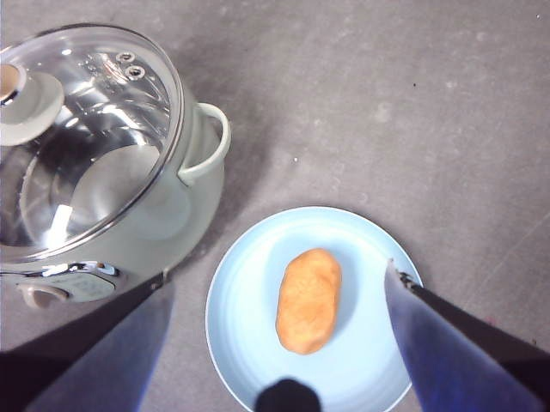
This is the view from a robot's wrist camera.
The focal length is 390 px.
Which would be the incorrect pick if the instruction was 'take the one on the right in this view', the lid or the potato?
the lid
In a 180-degree rotated copy of this photo, is the gripper to the right of the lid?
no
Starting a slow downward pan at the top of the picture, which would a viewer see before the other: the potato or the lid?
the lid
